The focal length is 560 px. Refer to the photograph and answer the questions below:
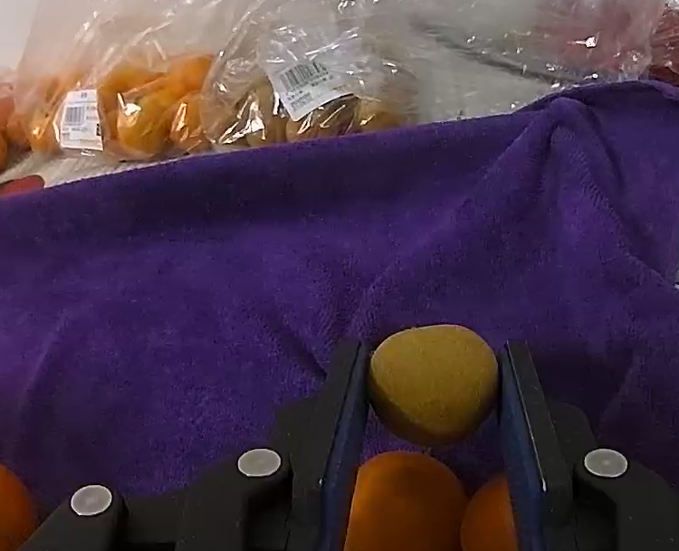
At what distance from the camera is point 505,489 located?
103mm

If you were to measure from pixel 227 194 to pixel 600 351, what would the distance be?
156mm

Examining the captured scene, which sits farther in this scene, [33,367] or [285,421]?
[33,367]

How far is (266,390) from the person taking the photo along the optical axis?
0.172m

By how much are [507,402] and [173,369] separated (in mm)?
128

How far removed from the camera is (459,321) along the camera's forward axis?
0.565 ft

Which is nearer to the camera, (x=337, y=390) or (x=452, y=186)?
(x=337, y=390)

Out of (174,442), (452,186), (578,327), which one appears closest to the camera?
(578,327)

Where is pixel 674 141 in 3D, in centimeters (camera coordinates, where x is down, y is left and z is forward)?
(-5.2, -13.2, 18.7)

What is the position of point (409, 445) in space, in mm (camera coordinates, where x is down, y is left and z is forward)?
(47, -18, 148)

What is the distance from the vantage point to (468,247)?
0.589ft

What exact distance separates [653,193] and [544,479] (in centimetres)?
15.5

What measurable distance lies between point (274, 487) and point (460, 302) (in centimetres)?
11.0

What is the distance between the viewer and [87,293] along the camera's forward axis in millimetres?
231

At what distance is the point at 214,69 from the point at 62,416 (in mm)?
198

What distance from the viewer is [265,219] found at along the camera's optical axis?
22.5cm

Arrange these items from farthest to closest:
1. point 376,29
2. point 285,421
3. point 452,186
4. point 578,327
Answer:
point 376,29 > point 452,186 > point 578,327 > point 285,421

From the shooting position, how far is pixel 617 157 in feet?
0.634

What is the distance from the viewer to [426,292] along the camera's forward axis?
0.588ft

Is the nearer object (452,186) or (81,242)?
(452,186)

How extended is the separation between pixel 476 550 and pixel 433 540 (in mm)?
12

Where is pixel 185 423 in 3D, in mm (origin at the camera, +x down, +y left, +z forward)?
(48, 51, 172)

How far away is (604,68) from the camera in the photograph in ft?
0.693
